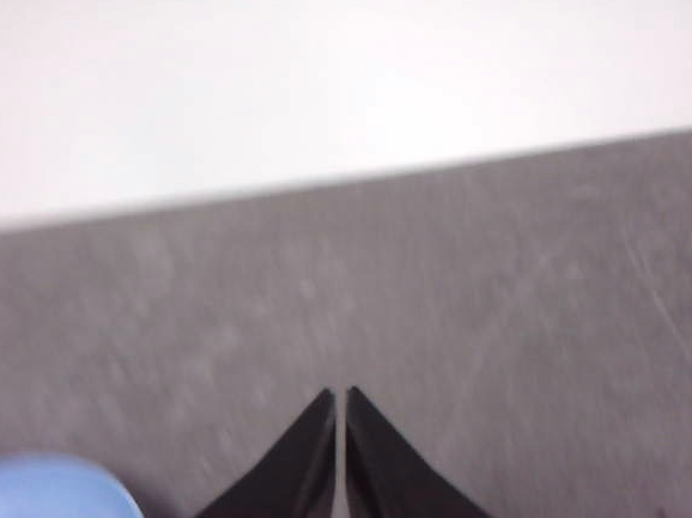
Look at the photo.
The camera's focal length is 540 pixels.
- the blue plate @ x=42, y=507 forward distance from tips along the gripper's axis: 5 inches
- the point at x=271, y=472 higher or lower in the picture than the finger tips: lower
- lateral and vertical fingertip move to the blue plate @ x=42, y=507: 7 inches left, 6 inches down
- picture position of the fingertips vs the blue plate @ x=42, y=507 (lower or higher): higher
